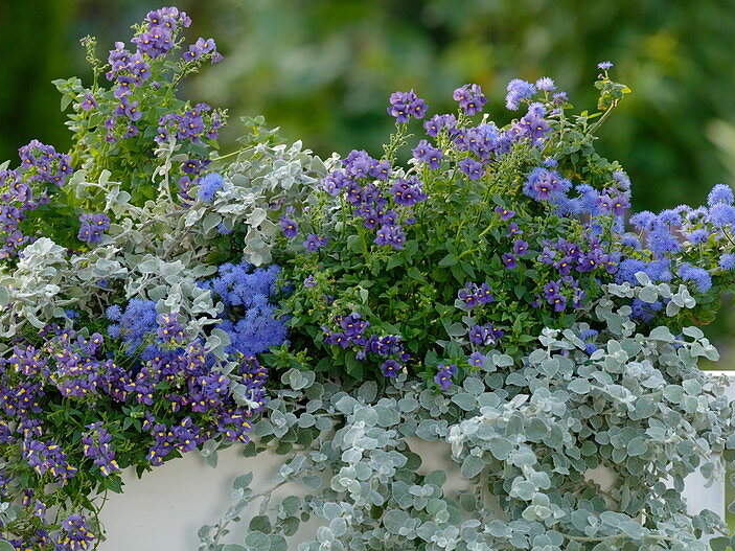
Let me know the depth of the flower arrangement @ (321, 379).
A. 11 feet
B. 5 feet
B
How far off is the blue flower cluster @ (249, 307) from whoever took this picture?
A. 1 foot
B. 2 feet
C. 3 feet
D. 5 feet
D
How far off is the surface at (452, 359) from whoever took this picture?
A. 5 feet
B. 4 feet
A
is the surface at (31, 419) closer than 3 feet to the camera
A. No
B. Yes
A
Compute the depth of the surface at (538, 176) in camera coordinates.
A. 3 feet
B. 5 feet
B
